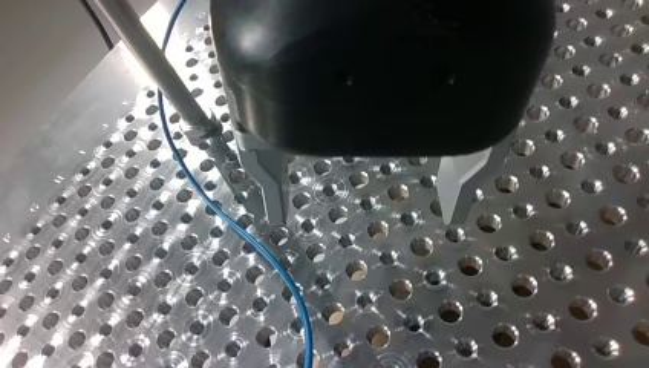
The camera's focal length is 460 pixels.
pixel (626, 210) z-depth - 6.9 inches.
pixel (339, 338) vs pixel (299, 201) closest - Pixel (339, 338).
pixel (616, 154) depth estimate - 7.5 inches.
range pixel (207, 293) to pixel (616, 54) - 8.5 inches.
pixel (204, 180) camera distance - 9.4 inches.
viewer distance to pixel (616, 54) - 8.5 inches.
